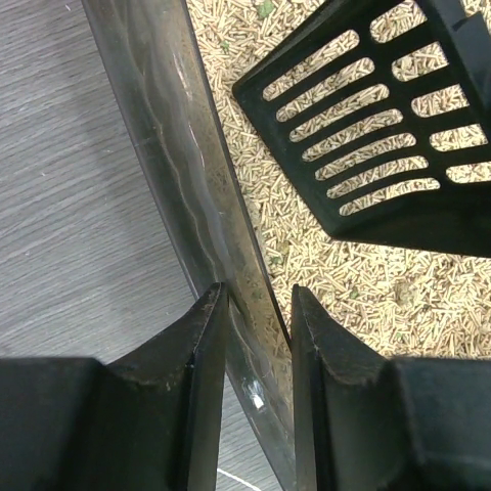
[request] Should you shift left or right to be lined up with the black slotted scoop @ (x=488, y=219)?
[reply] right
